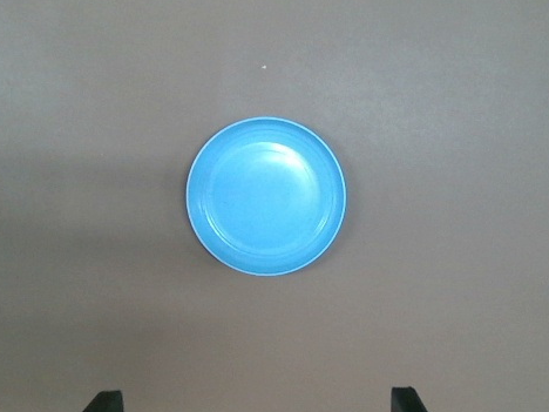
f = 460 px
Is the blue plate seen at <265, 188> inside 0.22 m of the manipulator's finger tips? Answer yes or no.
No
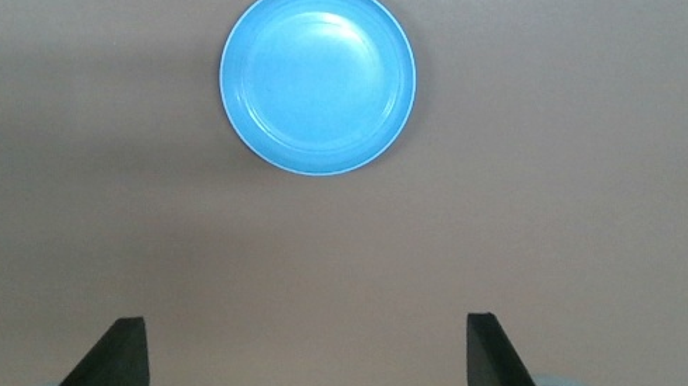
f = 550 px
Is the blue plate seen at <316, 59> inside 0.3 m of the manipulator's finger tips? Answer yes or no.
No
